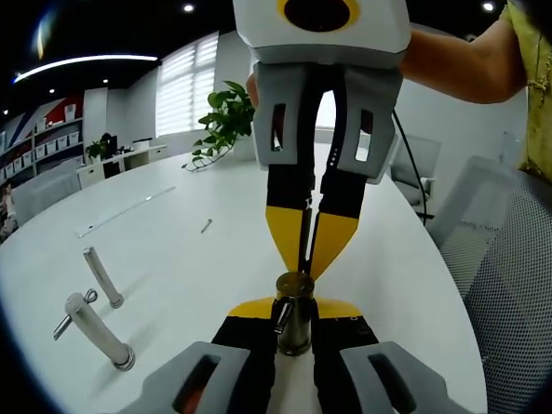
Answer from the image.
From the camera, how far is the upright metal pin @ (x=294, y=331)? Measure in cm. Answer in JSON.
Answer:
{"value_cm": 10.3}
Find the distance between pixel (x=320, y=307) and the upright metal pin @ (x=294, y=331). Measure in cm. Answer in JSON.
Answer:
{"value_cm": 3.1}
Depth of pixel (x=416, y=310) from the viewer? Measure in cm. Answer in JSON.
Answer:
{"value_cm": 12.5}
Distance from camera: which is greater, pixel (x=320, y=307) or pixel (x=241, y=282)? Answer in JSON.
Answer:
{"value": "pixel (x=241, y=282)"}
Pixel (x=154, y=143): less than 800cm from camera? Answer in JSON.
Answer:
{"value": true}
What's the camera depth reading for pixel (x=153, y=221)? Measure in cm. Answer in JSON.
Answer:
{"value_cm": 29.3}
